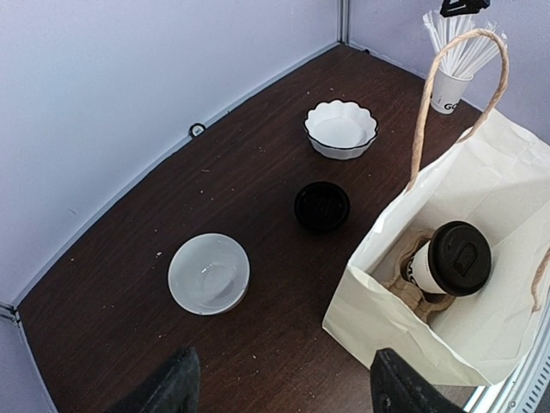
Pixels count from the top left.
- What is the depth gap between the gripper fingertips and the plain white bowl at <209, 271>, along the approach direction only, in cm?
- That'd be 28.4 cm.
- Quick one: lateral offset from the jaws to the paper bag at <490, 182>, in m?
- Roughly 0.210 m to the right for the paper bag at <490, 182>.
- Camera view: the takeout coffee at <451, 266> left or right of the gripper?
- The answer is right.
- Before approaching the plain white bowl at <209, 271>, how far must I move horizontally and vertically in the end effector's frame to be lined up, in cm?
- The alignment correction needed for the plain white bowl at <209, 271> in the gripper frame is 11.4 cm to the left and 16.3 cm down.
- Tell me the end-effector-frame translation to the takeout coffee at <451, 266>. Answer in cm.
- In the end effector's own frame, reaching the takeout coffee at <451, 266> takes a move of 18.1 cm to the right, 7.7 cm down and 16.7 cm forward.
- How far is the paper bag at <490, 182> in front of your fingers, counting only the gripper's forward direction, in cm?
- The paper bag at <490, 182>: 17.5 cm.
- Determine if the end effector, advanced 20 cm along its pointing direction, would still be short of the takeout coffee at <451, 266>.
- no
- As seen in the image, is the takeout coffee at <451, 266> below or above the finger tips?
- The takeout coffee at <451, 266> appears above the finger tips in the image.
